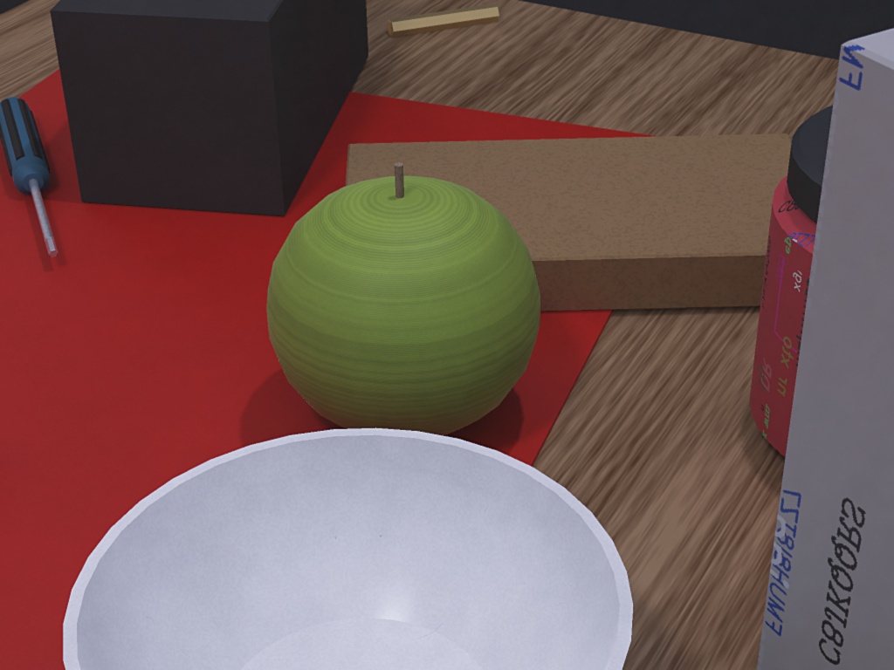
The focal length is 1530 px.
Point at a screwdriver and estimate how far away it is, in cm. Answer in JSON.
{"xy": [26, 159], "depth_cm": 59.8}
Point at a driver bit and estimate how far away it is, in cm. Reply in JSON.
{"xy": [443, 20], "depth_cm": 73.9}
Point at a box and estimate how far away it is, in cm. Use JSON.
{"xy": [203, 97], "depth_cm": 56.3}
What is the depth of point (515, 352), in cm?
44.0
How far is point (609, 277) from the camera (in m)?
0.519
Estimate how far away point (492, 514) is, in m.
0.392
